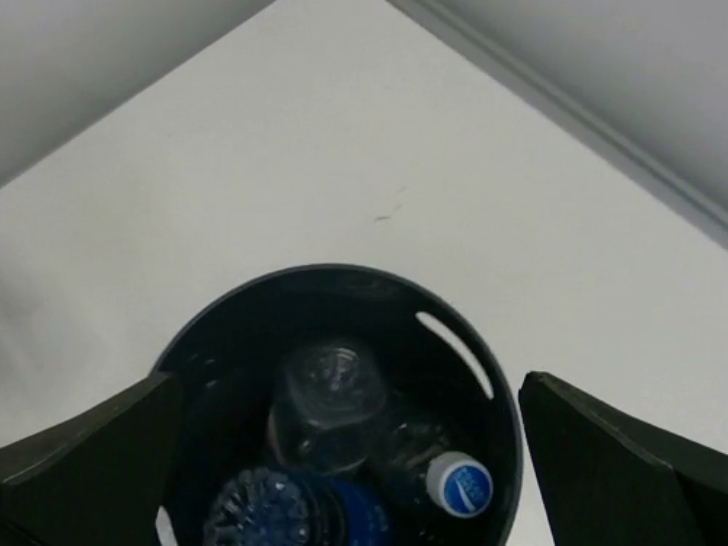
The point at <246, 169> lies at roughly 654 mm from the camera.
Going straight from the point at <283, 414> to the point at <147, 143> covers 458 mm.
The distance from the camera to the point at <182, 44> exceeds that to the point at <283, 414> by 478 mm.
The point at <147, 143> has a depth from the camera of 687 mm.
The estimated distance from the point at <514, 188> to the point at <181, 19> is 530 mm.
Straight-line distance, the point at <549, 108> to the point at <182, 44>: 525 mm.
